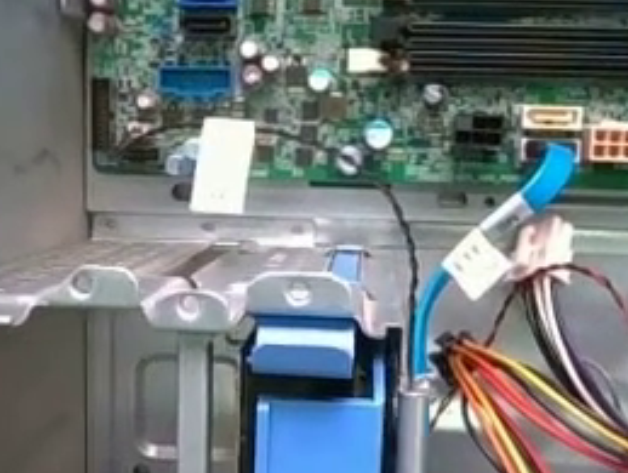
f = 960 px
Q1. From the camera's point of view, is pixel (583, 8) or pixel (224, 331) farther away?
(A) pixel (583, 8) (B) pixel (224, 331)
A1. A

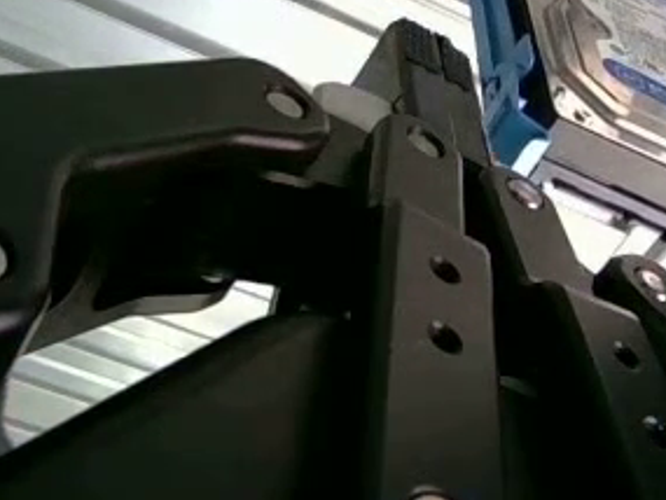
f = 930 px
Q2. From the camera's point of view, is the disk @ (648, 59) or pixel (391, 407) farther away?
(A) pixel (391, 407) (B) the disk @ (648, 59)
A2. B

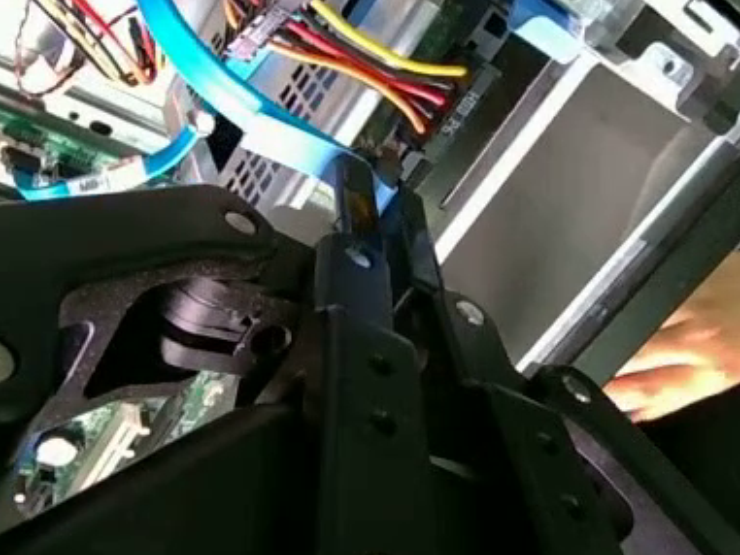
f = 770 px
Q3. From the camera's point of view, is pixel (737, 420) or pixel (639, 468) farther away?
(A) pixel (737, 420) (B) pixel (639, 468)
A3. A

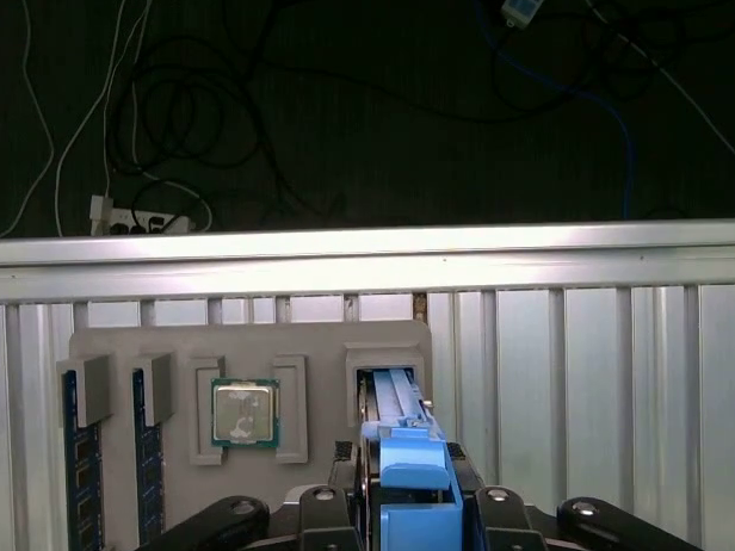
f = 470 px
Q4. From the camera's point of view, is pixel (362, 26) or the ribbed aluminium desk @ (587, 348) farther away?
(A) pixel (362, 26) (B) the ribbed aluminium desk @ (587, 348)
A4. A

